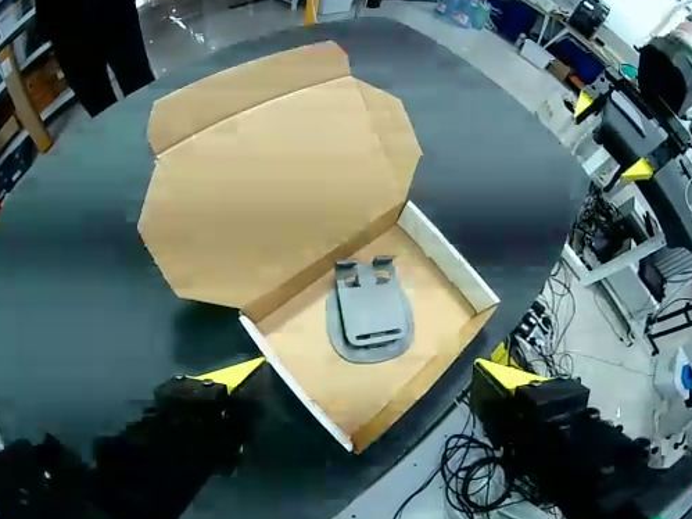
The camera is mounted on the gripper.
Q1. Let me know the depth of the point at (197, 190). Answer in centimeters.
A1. Around 19.2 centimeters.

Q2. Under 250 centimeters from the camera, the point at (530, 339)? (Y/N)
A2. Y.

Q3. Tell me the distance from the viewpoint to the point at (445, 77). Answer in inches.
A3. Around 18.9 inches.

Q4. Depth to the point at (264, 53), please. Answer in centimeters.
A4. Around 43.9 centimeters.

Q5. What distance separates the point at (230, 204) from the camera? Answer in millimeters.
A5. Around 207 millimeters.

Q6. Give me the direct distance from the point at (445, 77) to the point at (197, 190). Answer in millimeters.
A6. Around 524 millimeters.

